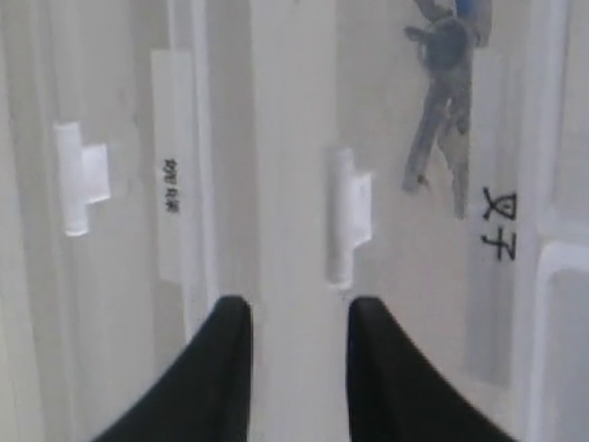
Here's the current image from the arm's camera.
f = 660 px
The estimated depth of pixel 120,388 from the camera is twenty-two centimetres.
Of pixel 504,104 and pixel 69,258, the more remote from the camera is pixel 69,258.
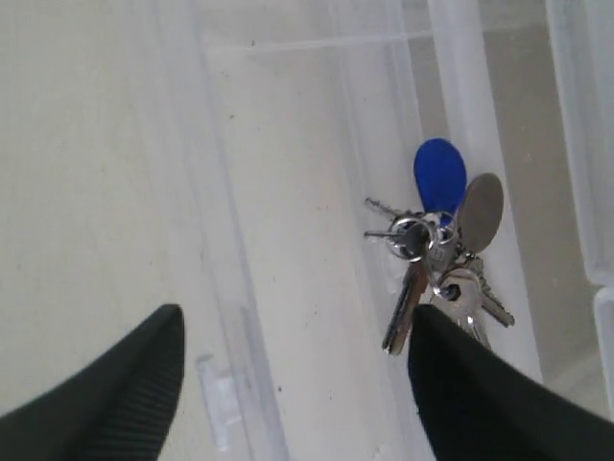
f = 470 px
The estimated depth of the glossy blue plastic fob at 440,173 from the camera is twenty-two centimetres.
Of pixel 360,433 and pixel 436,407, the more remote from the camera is pixel 360,433.
